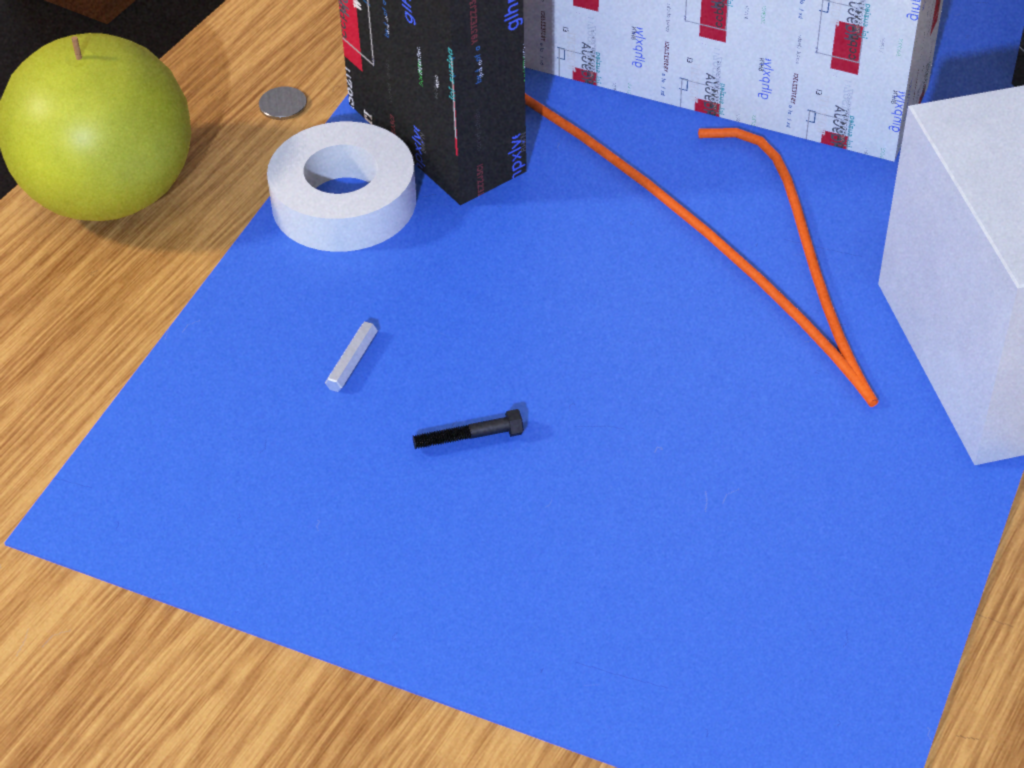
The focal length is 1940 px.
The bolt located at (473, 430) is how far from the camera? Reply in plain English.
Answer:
The range from the camera to the bolt located at (473, 430) is 74.7 cm.
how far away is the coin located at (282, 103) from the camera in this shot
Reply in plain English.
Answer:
The estimated depth of the coin located at (282, 103) from the camera is 89.3 cm.
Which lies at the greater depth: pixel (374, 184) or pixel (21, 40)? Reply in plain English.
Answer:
In this photo, of pixel (374, 184) and pixel (21, 40), the more distant one is pixel (21, 40).
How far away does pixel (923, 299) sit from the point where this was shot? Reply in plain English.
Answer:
From the viewpoint of this photo, pixel (923, 299) is 75.8 cm away.
